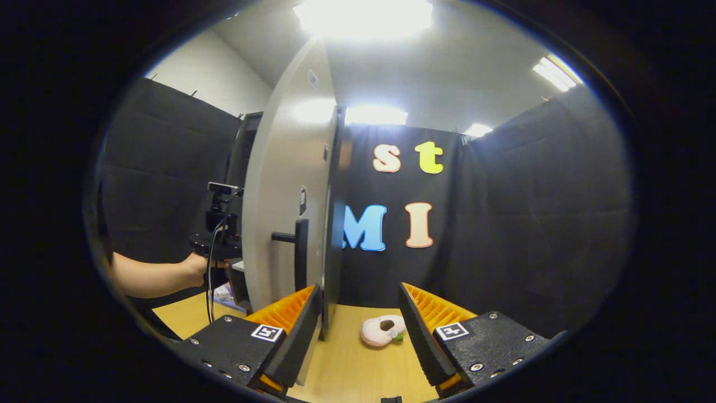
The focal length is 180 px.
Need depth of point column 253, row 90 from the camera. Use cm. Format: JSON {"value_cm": 142.5}
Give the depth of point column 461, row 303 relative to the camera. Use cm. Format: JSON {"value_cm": 70.2}
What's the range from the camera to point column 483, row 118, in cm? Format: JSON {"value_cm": 201.2}
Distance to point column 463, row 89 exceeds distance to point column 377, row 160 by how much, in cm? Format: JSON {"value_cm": 39.6}
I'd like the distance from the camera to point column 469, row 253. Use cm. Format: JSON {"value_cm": 79.8}
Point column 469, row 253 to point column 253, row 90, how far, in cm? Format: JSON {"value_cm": 268.7}
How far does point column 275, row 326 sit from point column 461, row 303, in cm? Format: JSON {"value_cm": 100.5}
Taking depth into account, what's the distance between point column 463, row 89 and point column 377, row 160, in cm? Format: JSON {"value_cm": 187.2}
